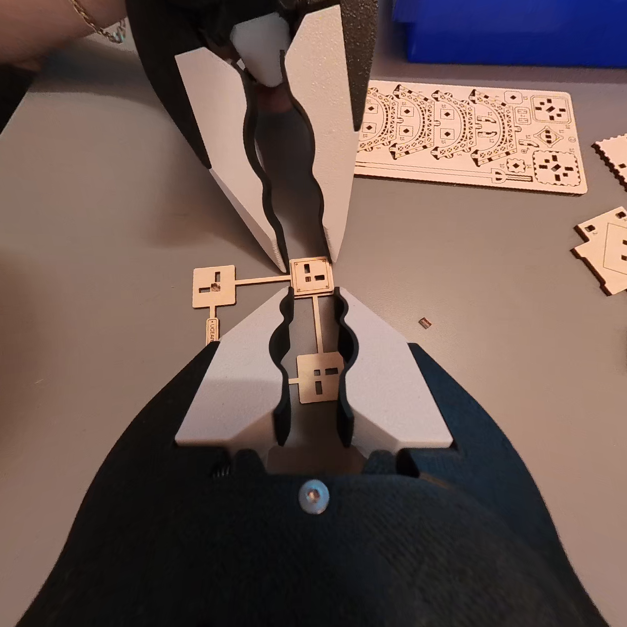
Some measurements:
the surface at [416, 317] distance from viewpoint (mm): 153
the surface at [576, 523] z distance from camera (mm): 122
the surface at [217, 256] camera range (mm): 167
